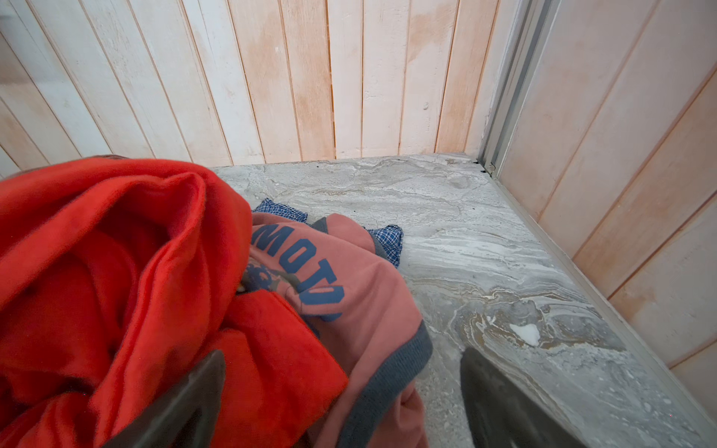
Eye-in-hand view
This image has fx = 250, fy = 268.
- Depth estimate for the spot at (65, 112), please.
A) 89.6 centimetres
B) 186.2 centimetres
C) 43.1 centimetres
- C
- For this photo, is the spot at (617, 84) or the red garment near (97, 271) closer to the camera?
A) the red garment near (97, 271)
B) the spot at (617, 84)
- A
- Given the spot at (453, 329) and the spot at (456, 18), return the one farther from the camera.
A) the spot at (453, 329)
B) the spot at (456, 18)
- B
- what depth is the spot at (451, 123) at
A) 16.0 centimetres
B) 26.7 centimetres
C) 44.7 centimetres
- C
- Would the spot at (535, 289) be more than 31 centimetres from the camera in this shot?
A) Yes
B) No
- B
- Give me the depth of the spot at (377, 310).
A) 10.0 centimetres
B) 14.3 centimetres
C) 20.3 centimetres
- B
